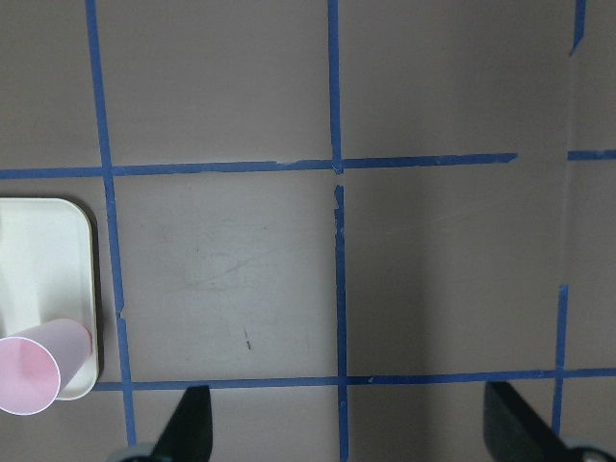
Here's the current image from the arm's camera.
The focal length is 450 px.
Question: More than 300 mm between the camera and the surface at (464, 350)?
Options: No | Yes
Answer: Yes

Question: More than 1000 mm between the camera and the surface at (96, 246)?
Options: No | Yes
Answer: No

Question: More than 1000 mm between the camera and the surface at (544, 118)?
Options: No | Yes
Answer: No

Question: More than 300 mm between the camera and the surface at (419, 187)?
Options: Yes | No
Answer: Yes

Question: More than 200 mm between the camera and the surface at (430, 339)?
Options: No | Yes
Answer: Yes

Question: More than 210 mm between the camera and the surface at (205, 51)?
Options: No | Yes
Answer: Yes

